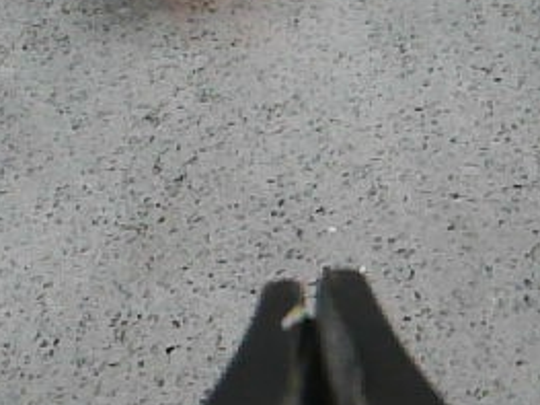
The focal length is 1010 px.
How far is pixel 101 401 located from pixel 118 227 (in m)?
0.066

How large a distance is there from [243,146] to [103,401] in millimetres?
102

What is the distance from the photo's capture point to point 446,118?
1.164ft

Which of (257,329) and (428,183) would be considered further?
(428,183)

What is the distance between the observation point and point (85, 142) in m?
0.392

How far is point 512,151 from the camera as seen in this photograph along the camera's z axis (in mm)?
339

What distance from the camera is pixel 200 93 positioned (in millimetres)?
393

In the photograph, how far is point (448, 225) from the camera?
0.327m

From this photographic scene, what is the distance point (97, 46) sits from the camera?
1.399 feet

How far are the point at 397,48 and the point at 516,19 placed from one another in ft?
0.152

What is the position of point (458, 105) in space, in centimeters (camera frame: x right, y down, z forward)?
(6.7, -3.4, 35.6)

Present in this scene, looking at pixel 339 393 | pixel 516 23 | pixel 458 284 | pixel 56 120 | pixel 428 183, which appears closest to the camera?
pixel 339 393

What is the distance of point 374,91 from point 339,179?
41mm

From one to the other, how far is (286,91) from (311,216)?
0.200 feet

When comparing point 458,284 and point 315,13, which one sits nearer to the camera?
point 458,284

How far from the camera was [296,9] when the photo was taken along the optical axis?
1.341ft

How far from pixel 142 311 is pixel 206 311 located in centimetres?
2.2

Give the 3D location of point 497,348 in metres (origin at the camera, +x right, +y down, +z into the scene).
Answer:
(0.066, 0.042, 0.299)

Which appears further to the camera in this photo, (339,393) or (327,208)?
(327,208)

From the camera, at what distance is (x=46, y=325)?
34.4cm

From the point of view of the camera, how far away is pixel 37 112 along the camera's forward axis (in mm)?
410

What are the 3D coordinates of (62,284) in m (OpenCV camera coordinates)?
(-0.070, 0.027, 0.353)

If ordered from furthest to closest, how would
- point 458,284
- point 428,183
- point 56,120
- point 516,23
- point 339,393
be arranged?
point 56,120 → point 516,23 → point 428,183 → point 458,284 → point 339,393
